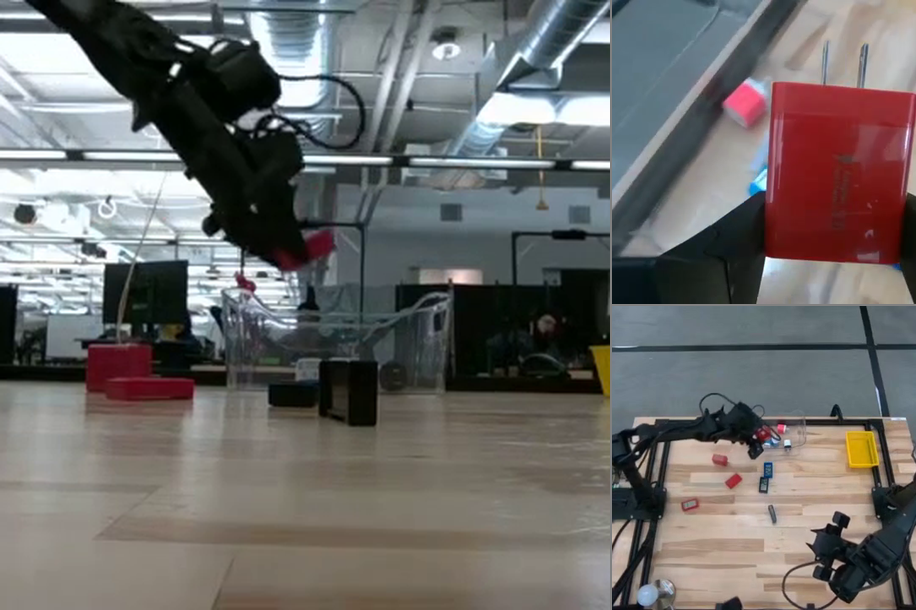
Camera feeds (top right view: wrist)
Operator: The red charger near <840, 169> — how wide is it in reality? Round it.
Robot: 0.04 m
